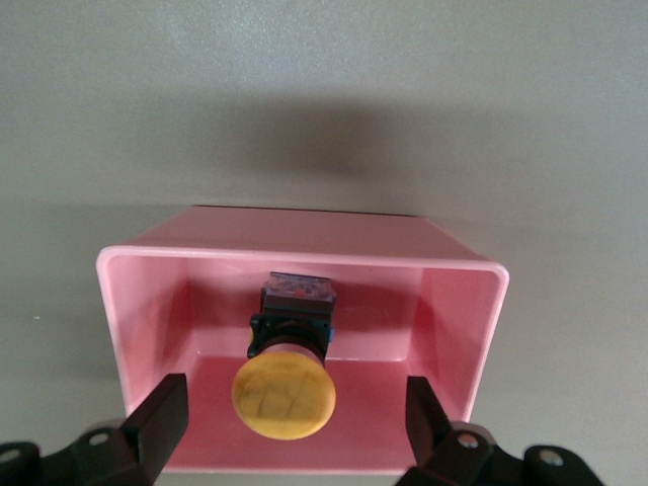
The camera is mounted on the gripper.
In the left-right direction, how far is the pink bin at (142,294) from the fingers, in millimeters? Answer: Should be 64 mm left.
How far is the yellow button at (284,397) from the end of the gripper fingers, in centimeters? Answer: It measures 2.3 cm.
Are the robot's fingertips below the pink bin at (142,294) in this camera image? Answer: Yes.
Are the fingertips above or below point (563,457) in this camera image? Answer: The fingertips appear above point (563,457) in the camera image.
